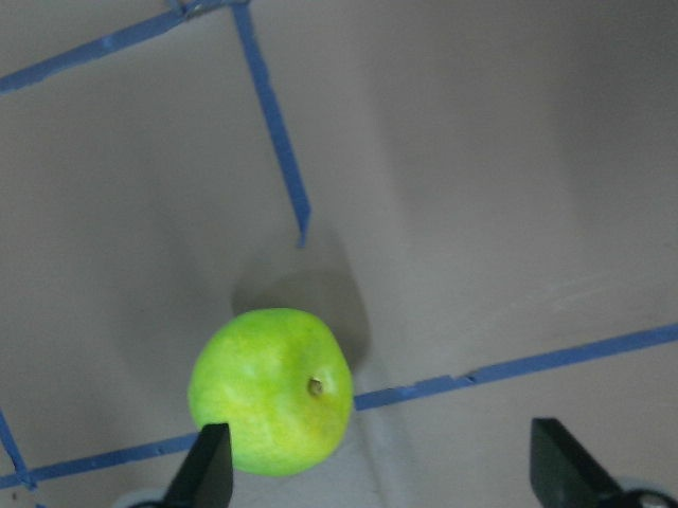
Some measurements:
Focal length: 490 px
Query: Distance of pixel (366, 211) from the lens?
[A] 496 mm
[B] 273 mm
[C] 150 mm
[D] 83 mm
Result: B
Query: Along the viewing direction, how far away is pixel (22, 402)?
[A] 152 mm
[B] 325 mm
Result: B
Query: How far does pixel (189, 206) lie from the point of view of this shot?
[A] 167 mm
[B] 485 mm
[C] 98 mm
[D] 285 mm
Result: D
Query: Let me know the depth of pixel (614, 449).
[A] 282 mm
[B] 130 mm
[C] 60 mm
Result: A
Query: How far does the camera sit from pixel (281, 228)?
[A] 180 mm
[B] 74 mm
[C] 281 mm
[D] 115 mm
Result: C
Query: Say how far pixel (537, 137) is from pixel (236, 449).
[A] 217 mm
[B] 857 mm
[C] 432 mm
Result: A
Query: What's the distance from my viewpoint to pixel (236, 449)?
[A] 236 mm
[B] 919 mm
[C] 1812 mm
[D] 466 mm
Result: A
